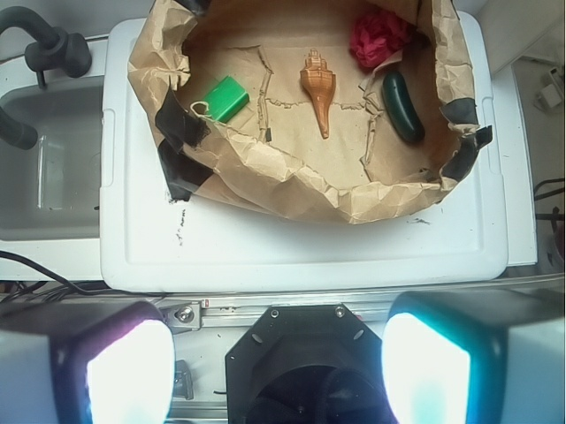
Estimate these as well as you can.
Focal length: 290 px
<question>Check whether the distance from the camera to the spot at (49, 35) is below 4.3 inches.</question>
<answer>no</answer>
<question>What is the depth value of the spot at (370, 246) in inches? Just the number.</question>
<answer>11.7</answer>
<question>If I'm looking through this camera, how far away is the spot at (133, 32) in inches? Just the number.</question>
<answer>12.2</answer>
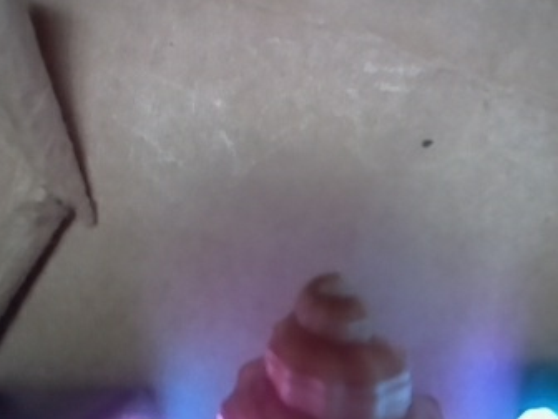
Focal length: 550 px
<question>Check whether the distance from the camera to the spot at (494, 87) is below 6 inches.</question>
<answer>yes</answer>
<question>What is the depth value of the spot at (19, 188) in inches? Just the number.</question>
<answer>2.6</answer>
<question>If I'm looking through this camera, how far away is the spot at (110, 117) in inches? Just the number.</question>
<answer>2.6</answer>
